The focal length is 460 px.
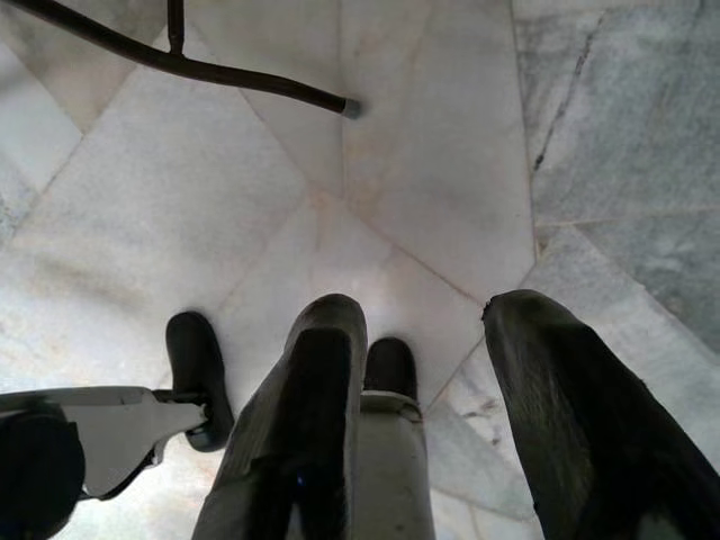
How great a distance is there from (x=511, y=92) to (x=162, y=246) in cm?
54.5

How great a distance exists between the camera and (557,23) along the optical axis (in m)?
0.631

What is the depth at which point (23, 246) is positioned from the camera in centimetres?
68.5

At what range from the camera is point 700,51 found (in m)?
0.620

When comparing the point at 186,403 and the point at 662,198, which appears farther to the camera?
the point at 662,198

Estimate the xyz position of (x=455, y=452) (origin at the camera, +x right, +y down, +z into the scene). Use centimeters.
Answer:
(13.2, 25.9, 62.8)

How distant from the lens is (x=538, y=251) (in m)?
0.626

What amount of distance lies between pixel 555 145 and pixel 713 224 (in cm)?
23.6

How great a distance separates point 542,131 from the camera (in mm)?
629

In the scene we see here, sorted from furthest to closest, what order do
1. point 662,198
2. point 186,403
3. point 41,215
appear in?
point 41,215
point 662,198
point 186,403

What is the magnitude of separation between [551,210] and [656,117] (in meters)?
0.192

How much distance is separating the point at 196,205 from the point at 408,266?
0.320 meters

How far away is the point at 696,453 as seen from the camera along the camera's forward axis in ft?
0.199

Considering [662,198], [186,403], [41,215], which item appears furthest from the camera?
[41,215]

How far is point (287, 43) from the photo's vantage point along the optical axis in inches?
25.81

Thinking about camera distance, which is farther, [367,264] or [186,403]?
[367,264]

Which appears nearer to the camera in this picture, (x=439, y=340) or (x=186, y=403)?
(x=186, y=403)

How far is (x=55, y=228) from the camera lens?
2.234ft

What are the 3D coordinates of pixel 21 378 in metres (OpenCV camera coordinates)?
(-0.506, 0.169, 0.681)

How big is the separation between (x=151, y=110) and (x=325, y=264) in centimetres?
34.6

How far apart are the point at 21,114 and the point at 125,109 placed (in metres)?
0.165

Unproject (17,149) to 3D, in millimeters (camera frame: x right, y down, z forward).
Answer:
(-519, -177, 688)

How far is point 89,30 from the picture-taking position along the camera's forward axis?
0.447 metres
